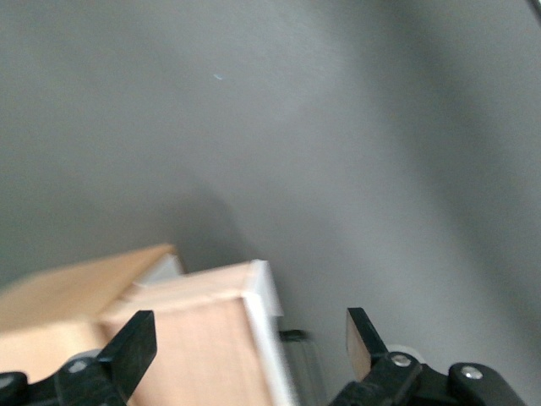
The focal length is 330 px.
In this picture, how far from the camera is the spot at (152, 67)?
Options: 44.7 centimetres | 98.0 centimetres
44.7 centimetres
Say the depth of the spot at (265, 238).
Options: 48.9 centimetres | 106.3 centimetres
48.9 centimetres
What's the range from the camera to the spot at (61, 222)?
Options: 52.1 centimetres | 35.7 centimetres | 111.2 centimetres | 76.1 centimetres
52.1 centimetres
